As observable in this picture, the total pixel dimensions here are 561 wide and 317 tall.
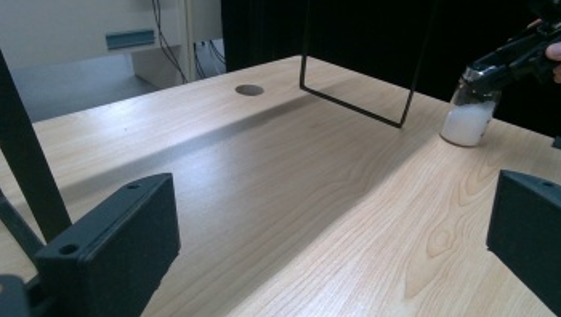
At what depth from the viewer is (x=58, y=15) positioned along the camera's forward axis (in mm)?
1477

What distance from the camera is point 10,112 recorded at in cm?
8.1

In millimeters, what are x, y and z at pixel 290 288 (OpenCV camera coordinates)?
(5, 65, 172)

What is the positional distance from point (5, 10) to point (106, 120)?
1449mm

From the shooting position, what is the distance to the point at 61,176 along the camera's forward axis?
23.8 cm

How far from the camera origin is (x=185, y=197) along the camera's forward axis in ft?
0.746

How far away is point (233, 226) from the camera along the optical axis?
207 mm

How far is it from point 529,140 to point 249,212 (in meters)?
0.310

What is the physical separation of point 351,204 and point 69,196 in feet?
0.593

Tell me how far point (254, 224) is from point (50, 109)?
2.160 metres

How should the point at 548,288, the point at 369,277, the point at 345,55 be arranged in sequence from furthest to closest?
the point at 345,55, the point at 369,277, the point at 548,288

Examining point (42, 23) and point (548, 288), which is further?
point (42, 23)

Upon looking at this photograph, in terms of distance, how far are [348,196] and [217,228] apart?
93mm

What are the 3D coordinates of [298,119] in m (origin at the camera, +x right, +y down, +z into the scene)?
(0.018, -0.039, 0.344)

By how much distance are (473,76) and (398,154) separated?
0.095m

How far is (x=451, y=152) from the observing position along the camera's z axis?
1.011ft

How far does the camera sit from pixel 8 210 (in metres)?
0.195

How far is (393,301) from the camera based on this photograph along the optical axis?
6.59 inches

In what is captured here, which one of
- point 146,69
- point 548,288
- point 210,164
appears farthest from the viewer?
point 146,69

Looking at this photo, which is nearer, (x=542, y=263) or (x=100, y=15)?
(x=542, y=263)

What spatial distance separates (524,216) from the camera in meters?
0.064

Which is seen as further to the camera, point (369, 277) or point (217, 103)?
point (217, 103)

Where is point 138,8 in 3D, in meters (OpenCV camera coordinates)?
(-0.687, -0.727, 1.728)
